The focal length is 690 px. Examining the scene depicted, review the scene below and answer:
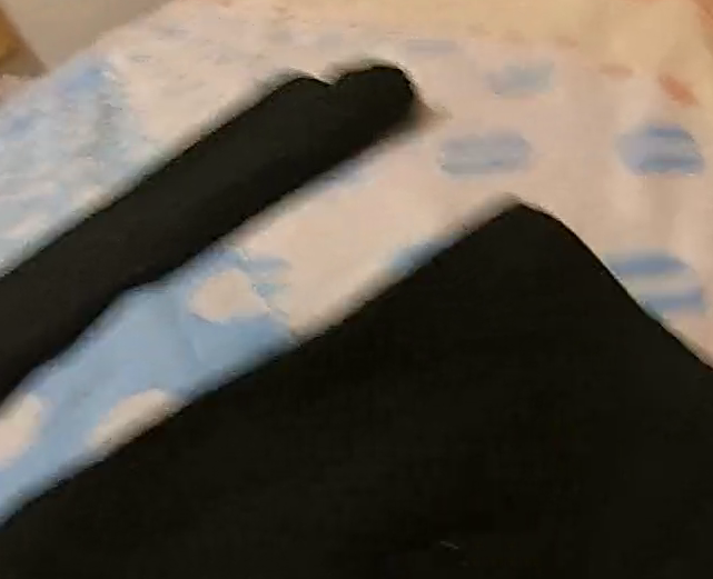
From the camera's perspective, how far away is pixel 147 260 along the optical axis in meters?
0.23

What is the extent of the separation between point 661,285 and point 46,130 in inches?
23.73

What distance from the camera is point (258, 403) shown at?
154mm

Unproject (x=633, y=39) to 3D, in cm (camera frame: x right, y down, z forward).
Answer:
(11.3, -10.5, 24.9)

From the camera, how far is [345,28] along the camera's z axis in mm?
436

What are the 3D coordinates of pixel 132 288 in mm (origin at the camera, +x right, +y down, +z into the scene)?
(-74, -2, 221)

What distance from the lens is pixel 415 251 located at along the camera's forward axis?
0.19m

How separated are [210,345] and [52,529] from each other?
0.216 feet

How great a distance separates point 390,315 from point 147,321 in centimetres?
8.4

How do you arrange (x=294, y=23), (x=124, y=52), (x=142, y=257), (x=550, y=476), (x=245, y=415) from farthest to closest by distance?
(x=124, y=52) > (x=294, y=23) > (x=142, y=257) > (x=245, y=415) > (x=550, y=476)

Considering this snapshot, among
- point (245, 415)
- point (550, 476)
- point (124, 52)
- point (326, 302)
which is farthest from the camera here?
point (124, 52)

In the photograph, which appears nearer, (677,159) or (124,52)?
(677,159)

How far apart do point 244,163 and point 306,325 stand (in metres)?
0.10

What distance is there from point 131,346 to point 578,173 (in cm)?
14.4

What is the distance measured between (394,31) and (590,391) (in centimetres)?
29.1

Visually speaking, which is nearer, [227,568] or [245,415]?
[227,568]

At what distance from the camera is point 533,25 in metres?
0.29

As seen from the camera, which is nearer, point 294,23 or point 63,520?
point 63,520

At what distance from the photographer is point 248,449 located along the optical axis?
146 mm

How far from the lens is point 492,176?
0.21 meters

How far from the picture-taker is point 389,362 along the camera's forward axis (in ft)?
0.50

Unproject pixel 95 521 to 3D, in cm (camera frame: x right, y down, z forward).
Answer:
(-6.0, 5.2, 14.2)

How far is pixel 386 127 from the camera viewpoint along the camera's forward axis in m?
0.24
